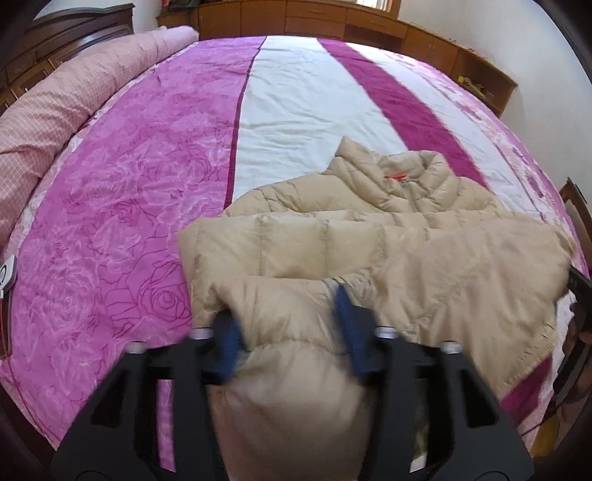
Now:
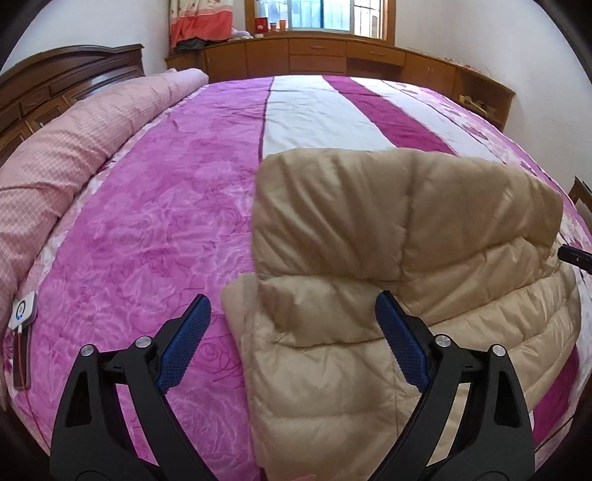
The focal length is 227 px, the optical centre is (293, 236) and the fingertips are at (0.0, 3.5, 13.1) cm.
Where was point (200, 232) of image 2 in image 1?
[169, 182]
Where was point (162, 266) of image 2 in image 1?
[130, 216]
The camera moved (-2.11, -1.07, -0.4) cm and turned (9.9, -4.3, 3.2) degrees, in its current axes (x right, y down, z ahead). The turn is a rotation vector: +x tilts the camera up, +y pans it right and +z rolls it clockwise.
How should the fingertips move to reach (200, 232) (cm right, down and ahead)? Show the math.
Match in image 1: (169, 182)
Lens distortion: too large to triangulate
Depth by eye ~ 27.9 cm
Right of the camera ~ -12.1 cm
Down from the camera ~ -0.5 cm
From the fingertips = (right, down, depth) - fingertips = (-12.1, -0.5, 27.9) - (0.0, 3.5, 13.1) = (-12.1, -4.0, 14.8) cm
Would the fingertips close on that exact spot? no
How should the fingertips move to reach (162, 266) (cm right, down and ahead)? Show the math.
Match in image 1: (130, 216)
Lens distortion: too large to triangulate
Depth by eye ~ 24.4 cm
Right of the camera ~ -16.1 cm
Down from the camera ~ 3.6 cm
From the fingertips = (right, down, depth) - fingertips = (-16.1, 3.6, 24.4) - (0.0, 3.5, 13.1) = (-16.1, 0.1, 11.3) cm
Would the fingertips close on that exact spot? no
